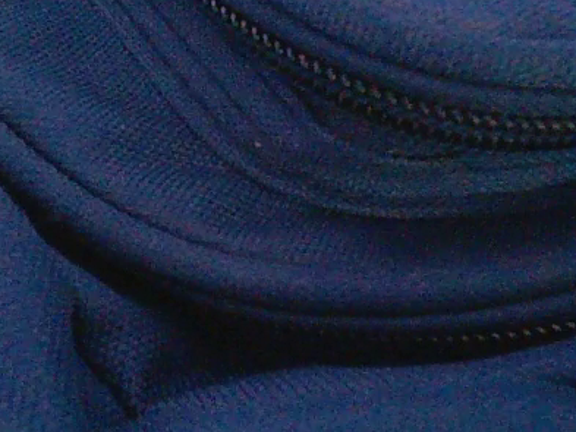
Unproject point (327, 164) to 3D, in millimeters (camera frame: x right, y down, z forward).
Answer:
(6, -7, 83)

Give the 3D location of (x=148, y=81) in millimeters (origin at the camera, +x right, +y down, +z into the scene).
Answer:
(-21, -20, 86)

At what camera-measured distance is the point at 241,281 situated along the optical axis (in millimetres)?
82

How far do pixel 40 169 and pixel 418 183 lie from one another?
2.11 inches

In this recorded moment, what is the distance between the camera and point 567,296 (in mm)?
81

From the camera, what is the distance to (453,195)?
8.4cm

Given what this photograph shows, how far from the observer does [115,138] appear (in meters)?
0.083

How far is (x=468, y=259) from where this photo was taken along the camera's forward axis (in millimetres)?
83

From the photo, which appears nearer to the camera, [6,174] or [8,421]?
[8,421]

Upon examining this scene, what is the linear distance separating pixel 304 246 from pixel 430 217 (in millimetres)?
19

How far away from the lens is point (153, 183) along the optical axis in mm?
82

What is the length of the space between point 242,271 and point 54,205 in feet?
0.092

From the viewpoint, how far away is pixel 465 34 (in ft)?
0.237

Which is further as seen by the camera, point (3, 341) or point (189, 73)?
point (189, 73)

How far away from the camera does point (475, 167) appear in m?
0.082

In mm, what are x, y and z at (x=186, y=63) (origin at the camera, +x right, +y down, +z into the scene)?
(-15, -22, 84)

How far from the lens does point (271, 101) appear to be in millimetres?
82

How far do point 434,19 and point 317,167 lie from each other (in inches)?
0.96

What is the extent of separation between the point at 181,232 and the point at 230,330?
0.016 m
